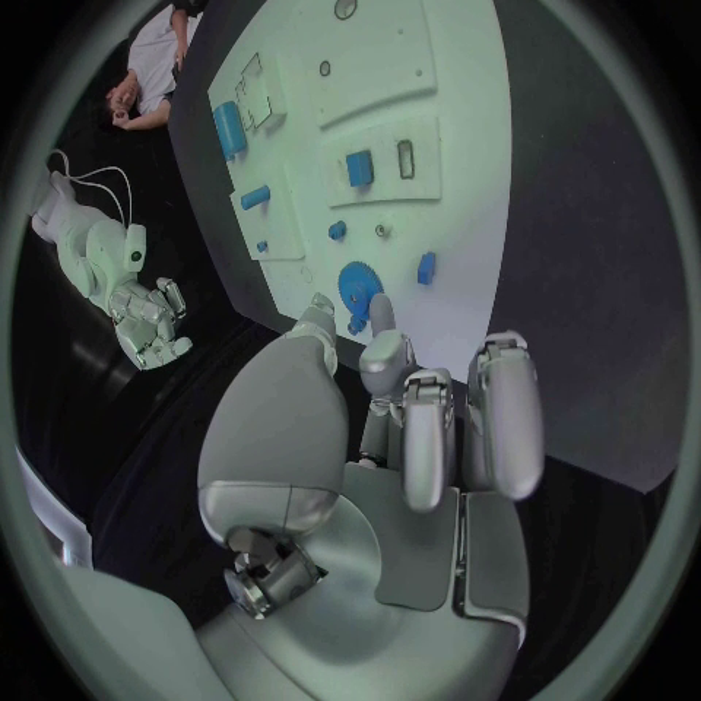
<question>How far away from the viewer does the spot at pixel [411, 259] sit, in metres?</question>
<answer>Approximately 0.180 m.</answer>
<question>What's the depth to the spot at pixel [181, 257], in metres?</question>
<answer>I'd estimate 0.779 m.</answer>
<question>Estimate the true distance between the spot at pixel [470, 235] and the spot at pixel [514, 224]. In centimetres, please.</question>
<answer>Around 3.7 cm.</answer>
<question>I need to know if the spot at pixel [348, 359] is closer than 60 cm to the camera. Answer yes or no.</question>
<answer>yes</answer>
